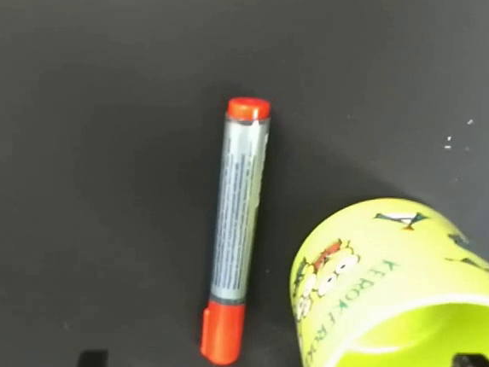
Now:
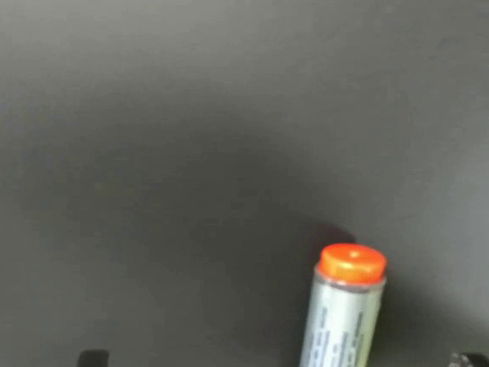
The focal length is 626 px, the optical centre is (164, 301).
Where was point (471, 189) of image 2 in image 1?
[331, 58]
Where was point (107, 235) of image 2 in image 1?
[90, 92]
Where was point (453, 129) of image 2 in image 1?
[316, 15]
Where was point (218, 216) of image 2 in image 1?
[163, 78]
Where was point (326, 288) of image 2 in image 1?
[232, 124]
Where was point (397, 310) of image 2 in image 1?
[287, 147]
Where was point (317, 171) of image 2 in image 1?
[227, 46]
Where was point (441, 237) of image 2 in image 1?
[313, 93]
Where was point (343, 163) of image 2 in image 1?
[244, 40]
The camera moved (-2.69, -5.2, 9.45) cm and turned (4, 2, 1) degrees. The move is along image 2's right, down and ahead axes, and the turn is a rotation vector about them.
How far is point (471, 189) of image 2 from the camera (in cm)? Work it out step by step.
In image 1: (331, 58)
Lens distortion: small
Corrected for the turn = (331, 58) rotated by (-4, -2, -1) degrees = (300, 106)
Disparity in x = 300 - 471 = -171 px
Pixels from centre = 300 - 164 = 136 px
Depth = (focal length · move right - pixels from centre · move ahead) / disparity = (626 · (-2.69) - 136 · 9.45) / (-171) = (-1683.94 - 1285.2) / (-171) = -2969.14 / (-171) = 17.4 cm
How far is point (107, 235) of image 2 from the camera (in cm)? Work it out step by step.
In image 1: (90, 92)
Lens distortion: small
Corrected for the turn = (90, 92) rotated by (-4, -2, -1) degrees = (66, 140)
Disparity in y = 140 - 235 = -95 px
Pixels from centre = 140 - 301 = -161 px
Depth = (focal length · move down - pixels from centre · move ahead) / disparity = (626 · (-5.2) - (-161) · 9.45) / (-95) = (-3255.2 - (-1521.45)) / (-95) = -1733.75 / (-95) = 18.2 cm
